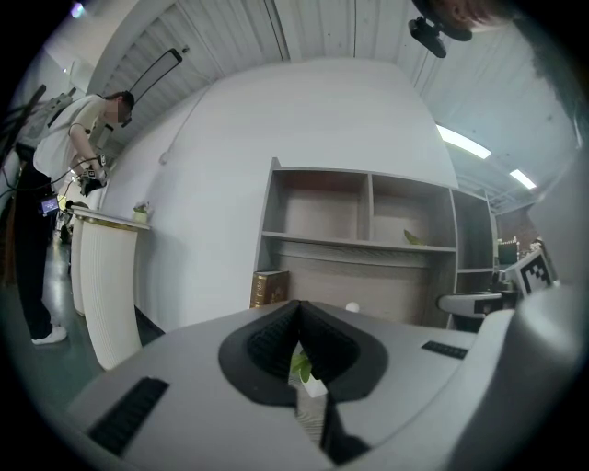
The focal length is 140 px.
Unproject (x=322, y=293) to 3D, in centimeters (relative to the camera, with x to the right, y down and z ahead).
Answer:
(9.2, 20.8, 46.1)

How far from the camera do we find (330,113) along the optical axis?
58.6 cm

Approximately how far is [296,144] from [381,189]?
0.422 metres

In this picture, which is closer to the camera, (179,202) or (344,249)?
(344,249)

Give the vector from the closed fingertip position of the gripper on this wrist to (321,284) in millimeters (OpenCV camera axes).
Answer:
(81, 123, 357)

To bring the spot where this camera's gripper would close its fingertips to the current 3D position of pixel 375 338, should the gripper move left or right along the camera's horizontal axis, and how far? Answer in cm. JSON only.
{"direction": "right", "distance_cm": 2.9}

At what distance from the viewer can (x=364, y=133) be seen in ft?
1.749

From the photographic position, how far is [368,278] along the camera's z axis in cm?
44.2

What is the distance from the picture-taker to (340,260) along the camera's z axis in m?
0.459

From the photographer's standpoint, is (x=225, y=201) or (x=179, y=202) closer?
(x=225, y=201)

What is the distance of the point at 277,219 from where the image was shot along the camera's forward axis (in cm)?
50.4

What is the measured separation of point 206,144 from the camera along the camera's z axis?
2.325ft

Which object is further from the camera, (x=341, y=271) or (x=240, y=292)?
(x=240, y=292)

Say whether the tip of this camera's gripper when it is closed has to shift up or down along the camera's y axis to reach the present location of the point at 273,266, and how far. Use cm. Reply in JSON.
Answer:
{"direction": "down", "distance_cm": 6.4}

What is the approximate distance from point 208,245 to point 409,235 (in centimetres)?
80.8

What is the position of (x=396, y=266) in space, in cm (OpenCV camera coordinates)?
(35.5, 11.3, 42.6)

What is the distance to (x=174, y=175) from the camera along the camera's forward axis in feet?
2.381

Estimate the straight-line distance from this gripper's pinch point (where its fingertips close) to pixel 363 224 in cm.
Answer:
36.9

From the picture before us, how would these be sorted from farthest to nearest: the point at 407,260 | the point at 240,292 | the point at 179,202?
the point at 179,202 → the point at 240,292 → the point at 407,260

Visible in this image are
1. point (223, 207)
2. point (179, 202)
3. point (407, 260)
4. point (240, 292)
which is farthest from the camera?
point (179, 202)

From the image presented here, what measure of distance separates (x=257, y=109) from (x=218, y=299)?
1.096 meters

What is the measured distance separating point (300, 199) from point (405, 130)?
674mm

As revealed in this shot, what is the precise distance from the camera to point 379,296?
0.426m

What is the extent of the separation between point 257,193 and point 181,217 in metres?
0.481

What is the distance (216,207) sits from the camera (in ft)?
1.973

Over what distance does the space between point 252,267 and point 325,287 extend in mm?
286

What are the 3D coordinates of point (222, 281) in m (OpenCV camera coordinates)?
(-0.318, 0.204, 0.539)
